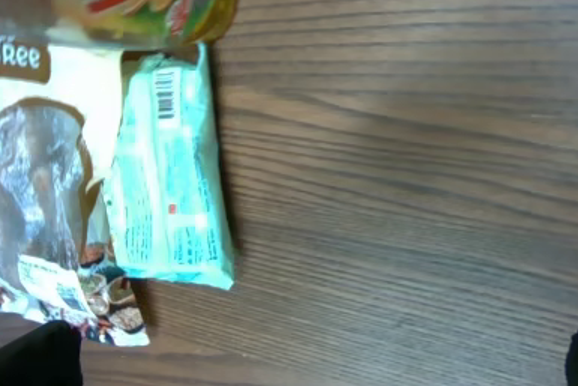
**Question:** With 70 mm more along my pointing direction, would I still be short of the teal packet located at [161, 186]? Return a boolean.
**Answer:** True

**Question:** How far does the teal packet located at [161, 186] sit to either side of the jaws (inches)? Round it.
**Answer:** Left: 4 in.

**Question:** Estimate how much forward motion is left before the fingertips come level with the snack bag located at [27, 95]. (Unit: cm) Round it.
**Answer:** Approx. 18 cm.

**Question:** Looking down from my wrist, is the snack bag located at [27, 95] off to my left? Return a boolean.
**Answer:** True

